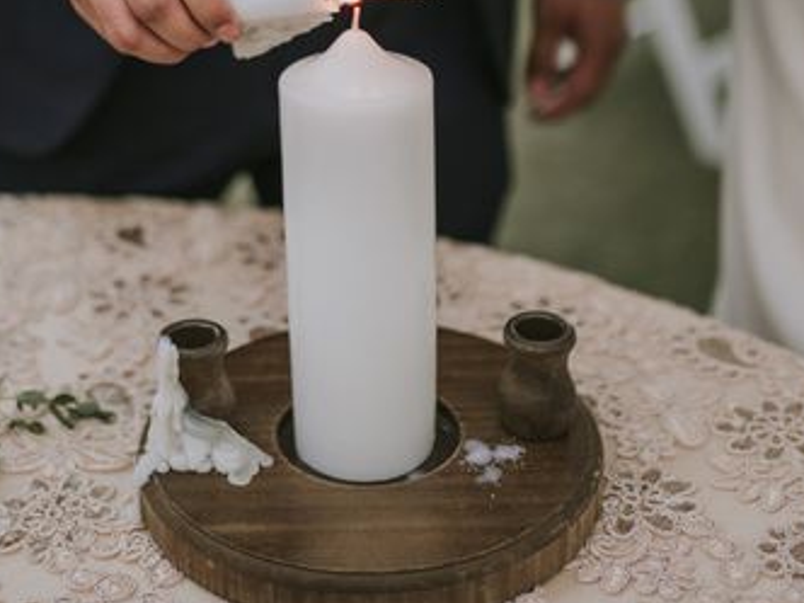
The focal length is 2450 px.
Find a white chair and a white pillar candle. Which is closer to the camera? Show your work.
White chair: at (674, 1), depth ≈ 286.4 cm
White pillar candle: at (362, 257), depth ≈ 107.8 cm
Compare the depths: 107.8 < 286.4
Closer: white pillar candle
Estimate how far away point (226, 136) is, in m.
1.592
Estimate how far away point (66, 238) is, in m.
1.399
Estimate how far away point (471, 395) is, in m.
1.188
